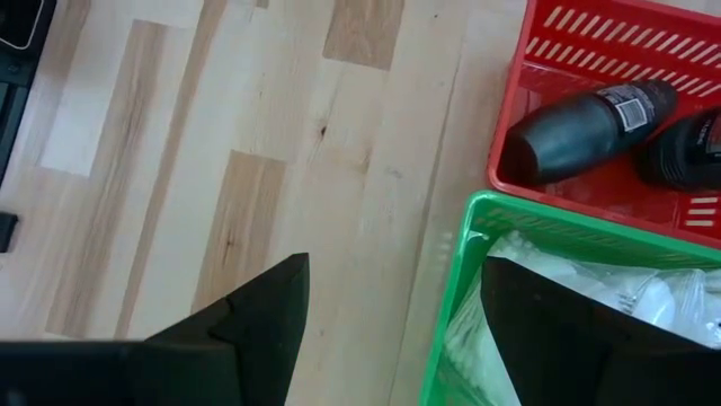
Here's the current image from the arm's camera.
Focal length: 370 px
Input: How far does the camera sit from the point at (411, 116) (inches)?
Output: Somewhere near 9 inches.
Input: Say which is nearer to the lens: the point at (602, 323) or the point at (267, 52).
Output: Looks like the point at (602, 323).
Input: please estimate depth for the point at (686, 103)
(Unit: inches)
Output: Maybe 9 inches.
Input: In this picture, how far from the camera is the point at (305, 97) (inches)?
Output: The depth is 9 inches.
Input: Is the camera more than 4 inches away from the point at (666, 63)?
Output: yes
